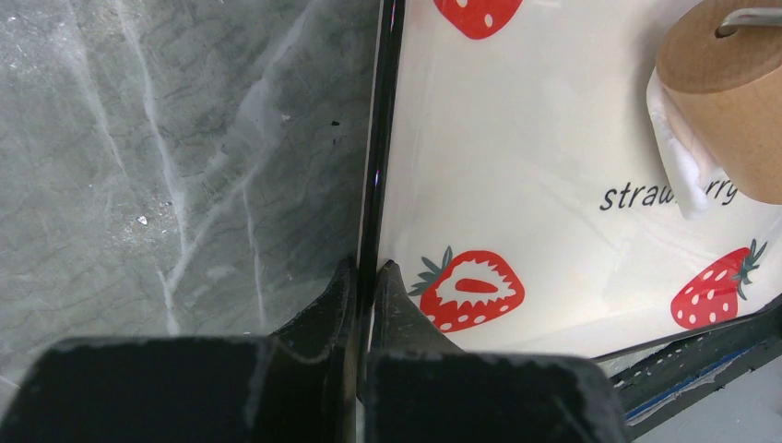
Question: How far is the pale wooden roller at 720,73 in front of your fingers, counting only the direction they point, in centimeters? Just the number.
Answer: 4.0

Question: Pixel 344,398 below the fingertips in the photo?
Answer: yes

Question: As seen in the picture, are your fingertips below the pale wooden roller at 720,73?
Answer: yes

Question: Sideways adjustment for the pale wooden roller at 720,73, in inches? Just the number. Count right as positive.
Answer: 4.5

